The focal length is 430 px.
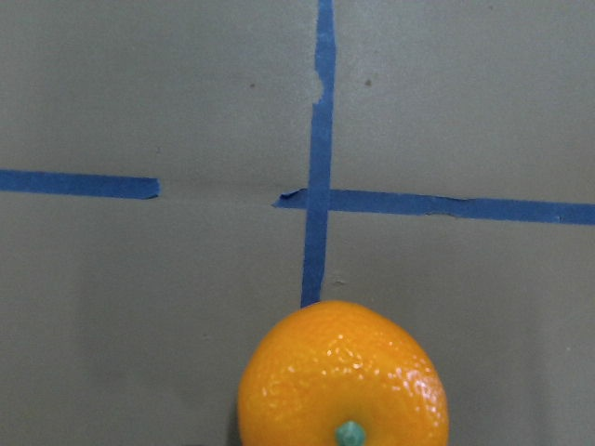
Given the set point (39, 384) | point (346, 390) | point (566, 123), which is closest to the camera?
point (346, 390)

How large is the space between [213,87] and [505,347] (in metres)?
0.18

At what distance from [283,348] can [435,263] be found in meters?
0.09

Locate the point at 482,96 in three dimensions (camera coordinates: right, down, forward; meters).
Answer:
(0.089, -0.060, 0.206)

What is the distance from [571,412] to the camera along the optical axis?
0.626 feet

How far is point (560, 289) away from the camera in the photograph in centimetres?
19.7

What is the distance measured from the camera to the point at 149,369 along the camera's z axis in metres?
0.19

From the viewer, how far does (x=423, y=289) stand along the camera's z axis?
195 millimetres

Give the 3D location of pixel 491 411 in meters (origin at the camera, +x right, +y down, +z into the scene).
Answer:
(0.085, 0.084, 0.190)

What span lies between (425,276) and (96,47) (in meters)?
0.19

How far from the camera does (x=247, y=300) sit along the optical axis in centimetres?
19.1

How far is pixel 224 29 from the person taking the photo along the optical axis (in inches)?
8.10

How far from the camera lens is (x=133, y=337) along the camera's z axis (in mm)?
188

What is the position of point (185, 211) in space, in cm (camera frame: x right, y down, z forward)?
(-5.1, -0.5, 19.5)

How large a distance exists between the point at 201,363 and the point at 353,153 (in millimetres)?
117

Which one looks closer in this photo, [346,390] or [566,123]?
[346,390]

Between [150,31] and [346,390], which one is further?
[150,31]

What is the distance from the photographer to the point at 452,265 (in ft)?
0.65

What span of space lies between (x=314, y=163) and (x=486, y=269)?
93 mm

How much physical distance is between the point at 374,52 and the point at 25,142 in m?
0.17

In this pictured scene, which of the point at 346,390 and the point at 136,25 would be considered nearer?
the point at 346,390

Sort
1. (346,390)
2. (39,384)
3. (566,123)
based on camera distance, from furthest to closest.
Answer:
1. (566,123)
2. (39,384)
3. (346,390)

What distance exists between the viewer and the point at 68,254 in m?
0.19
